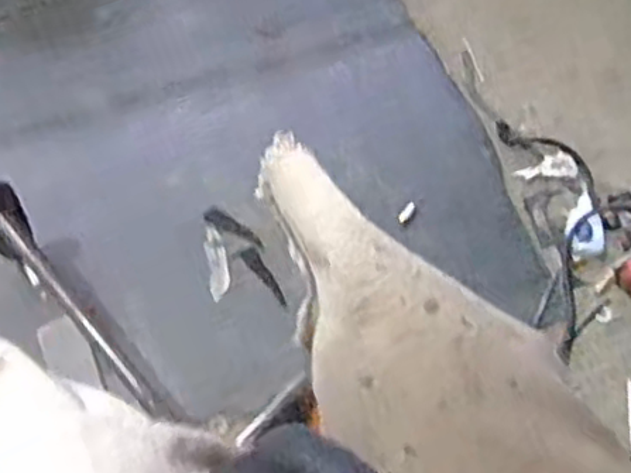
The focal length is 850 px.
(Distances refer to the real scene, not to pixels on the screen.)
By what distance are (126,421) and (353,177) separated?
548mm

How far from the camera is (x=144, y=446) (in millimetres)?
480

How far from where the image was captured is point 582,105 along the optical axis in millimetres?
1018

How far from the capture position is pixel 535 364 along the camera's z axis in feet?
1.562

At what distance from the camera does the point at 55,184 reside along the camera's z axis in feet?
3.328

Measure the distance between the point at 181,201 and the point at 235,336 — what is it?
176 mm

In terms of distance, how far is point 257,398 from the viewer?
88.0 centimetres

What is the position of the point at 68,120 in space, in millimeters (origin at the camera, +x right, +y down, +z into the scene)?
(-292, -141, 1062)

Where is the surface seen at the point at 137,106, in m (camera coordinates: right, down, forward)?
(-0.211, -0.159, 1.061)

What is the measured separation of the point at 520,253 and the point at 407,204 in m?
0.138

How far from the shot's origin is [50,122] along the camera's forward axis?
1064 millimetres

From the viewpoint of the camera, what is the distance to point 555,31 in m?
1.044

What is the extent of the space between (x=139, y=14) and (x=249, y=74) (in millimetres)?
195

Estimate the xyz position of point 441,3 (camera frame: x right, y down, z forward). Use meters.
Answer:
(0.170, -0.310, 1.114)

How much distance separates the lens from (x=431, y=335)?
0.454 m

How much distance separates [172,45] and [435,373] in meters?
0.770

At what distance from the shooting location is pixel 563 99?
1021 mm
